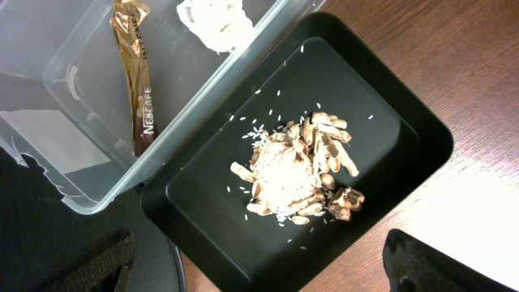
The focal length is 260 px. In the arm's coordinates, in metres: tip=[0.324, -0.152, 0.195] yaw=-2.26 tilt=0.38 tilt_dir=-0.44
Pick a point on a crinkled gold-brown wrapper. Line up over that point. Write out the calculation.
Crinkled gold-brown wrapper: pixel (139, 88)
Going straight down, the gripper lands at: (276, 167)
Gap right in the picture: about -0.142 m
Gap up in the picture: about 0.084 m
Picture right, in the arm's axes = (cos(yaw), sin(yaw)) = (cos(-2.26), sin(-2.26)) = (-0.636, -0.772)
Picture up, in the arm's axes = (-sin(yaw), cos(yaw)) = (0.772, -0.636)
Move = gap right * picture right + gap up * picture up = -0.142 * (-0.636, -0.772) + 0.084 * (0.772, -0.636) = (0.155, 0.056) m
Goal = tip + move = (0.324, -0.152) + (0.155, 0.056) = (0.479, -0.096) m
Length of the move = sqrt(0.155^2 + 0.056^2) = 0.165 m
Lined up before the move (within 0.02 m)? 0.165 >= 0.02, so no
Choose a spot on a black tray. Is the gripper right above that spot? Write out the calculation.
Black tray: pixel (334, 75)
Going straight down, the gripper lands at: (276, 167)
Gap right in the picture: about 0.061 m
Gap up in the picture: about 0.098 m
Picture right, in the arm's axes = (cos(yaw), sin(yaw)) = (cos(-2.26), sin(-2.26)) = (-0.636, -0.772)
Picture up, in the arm's axes = (-sin(yaw), cos(yaw)) = (0.772, -0.636)
Move = gap right * picture right + gap up * picture up = 0.061 * (-0.636, -0.772) + 0.098 * (0.772, -0.636) = (0.037, -0.109) m
Goal = tip + move = (0.324, -0.152) + (0.037, -0.109) = (0.361, -0.261) m
Length of the move = sqrt(0.037^2 + (-0.109)^2) = 0.115 m
Lined up (within 0.02 m)? 0.115 >= 0.02, so no
